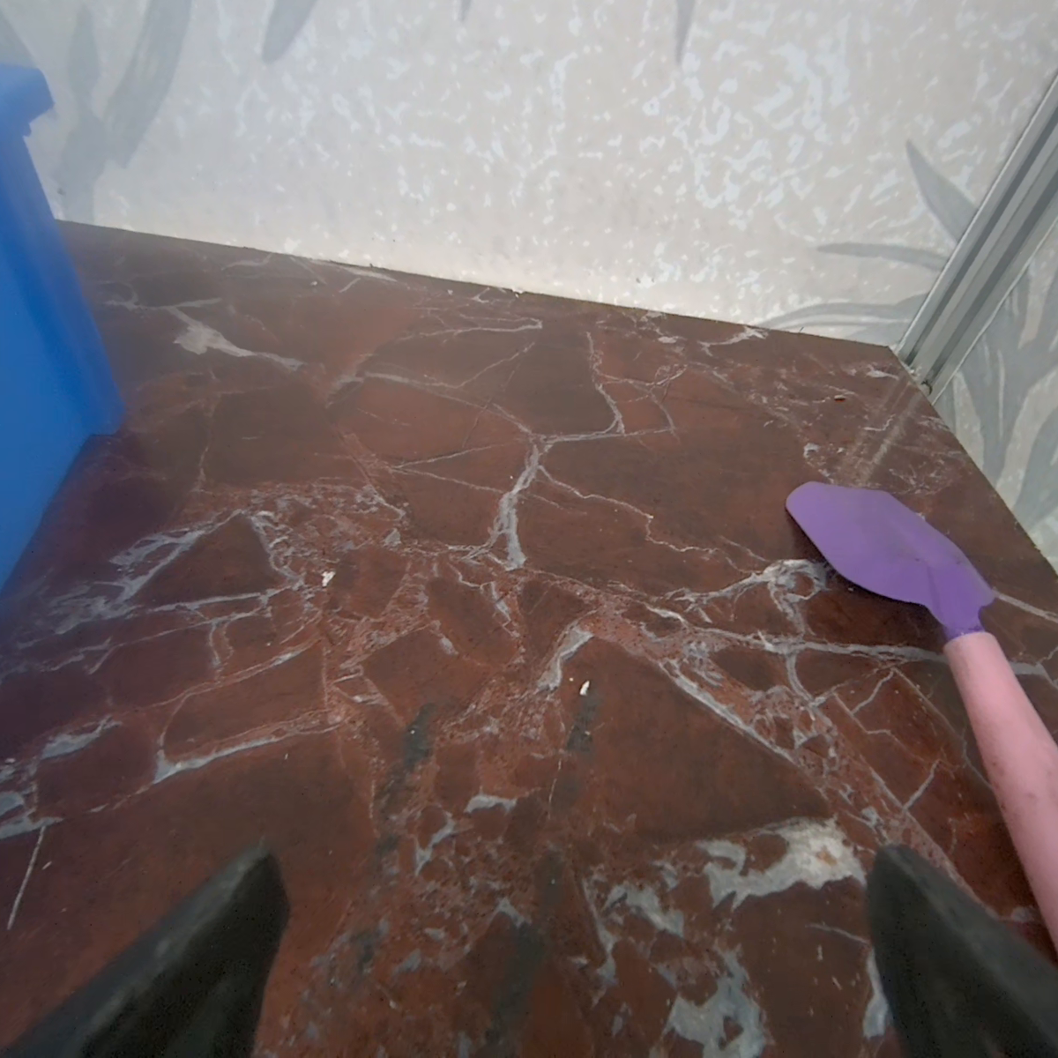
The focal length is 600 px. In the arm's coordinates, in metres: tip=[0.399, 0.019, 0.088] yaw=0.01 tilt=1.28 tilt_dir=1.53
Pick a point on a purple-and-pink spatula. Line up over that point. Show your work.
Purple-and-pink spatula: at (1027, 733)
Spot straight below the gripper: (517, 994)
Offset right in the picture: about 0.163 m
Offset up in the picture: about 0.062 m
Picture right, in the arm's axes = (cos(yaw), sin(yaw)) = (cos(0.01), sin(0.01)) = (1.000, 0.010)
Picture up, in the arm's axes = (-sin(yaw), cos(yaw)) = (-0.010, 1.000)
Move = offset right * picture right + offset up * picture up = 0.163 * (1.000, 0.010) + 0.062 * (-0.010, 1.000) = (0.162, 0.064) m
New position = tip + move = (0.399, 0.019) + (0.162, 0.064) = (0.561, 0.083) m
Length of the move = sqrt(0.162^2 + 0.064^2) = 0.174 m
Lined up before moving (within 0.02 m)? 0.174 >= 0.02, so no
